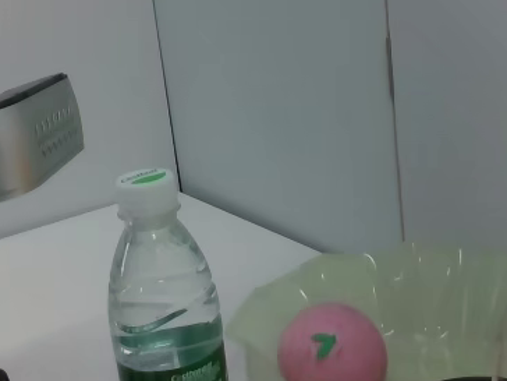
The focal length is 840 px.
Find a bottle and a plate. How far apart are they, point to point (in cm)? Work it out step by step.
Bottle: at (163, 342), depth ~ 43.2 cm
Plate: at (482, 285), depth ~ 57.4 cm
Gap across the image ~ 20.3 cm
Depth gap = 57.4 - 43.2 = 14.2 cm
Total distance = sqrt(gap across the image**2 + depth gap**2) = sqrt(20.3**2 + 14.2**2) = 24.8 cm
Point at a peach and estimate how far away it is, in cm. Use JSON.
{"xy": [330, 350], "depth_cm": 49.9}
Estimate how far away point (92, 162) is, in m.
0.94
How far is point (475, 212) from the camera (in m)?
0.59
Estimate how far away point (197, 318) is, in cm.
43.5
